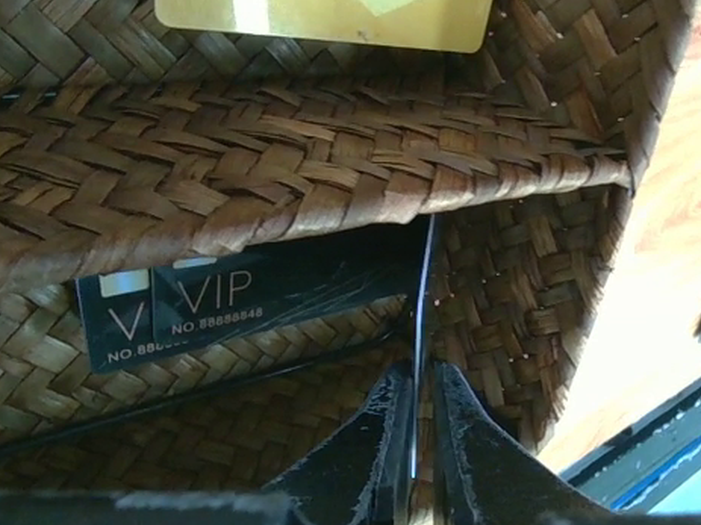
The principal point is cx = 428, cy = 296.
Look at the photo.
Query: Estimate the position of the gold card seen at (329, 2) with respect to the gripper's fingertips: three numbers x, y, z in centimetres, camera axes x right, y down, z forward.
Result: (-2.0, -8.2, -0.8)
